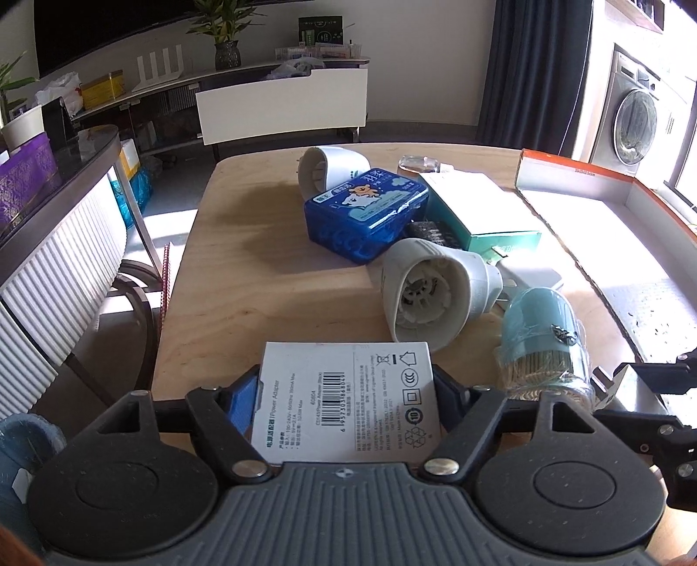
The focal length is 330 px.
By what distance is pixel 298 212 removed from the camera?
0.27 metres

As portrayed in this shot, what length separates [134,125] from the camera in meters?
0.96

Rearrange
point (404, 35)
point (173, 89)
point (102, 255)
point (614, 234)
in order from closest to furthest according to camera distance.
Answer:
point (614, 234) → point (102, 255) → point (173, 89) → point (404, 35)

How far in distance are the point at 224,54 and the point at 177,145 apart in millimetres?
410

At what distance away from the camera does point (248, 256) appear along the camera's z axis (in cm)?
23.0

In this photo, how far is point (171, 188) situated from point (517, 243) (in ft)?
4.27

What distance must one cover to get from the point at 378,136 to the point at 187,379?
156.4 centimetres

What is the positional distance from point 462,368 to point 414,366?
0.05 m

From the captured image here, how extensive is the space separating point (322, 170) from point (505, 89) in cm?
148.3

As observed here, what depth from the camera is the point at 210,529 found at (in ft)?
0.13

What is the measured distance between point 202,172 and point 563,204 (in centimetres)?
132.8

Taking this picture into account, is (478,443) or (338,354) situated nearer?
(478,443)

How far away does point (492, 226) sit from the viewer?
0.21 metres

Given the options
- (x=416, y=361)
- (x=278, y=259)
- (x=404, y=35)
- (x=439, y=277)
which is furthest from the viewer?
(x=404, y=35)

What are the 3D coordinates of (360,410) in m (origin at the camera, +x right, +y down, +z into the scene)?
(0.005, 0.042, 0.116)

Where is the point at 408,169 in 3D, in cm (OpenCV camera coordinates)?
(5.8, -12.1, 28.7)

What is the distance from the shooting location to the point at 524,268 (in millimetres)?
181

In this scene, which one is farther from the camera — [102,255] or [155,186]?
[155,186]

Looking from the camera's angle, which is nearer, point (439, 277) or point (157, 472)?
point (157, 472)

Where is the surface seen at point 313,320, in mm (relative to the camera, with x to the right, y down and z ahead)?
(-20, 13, 189)

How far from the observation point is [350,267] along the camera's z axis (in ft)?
0.73

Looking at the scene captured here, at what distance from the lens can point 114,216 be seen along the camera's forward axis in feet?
1.55

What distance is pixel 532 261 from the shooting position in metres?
0.19
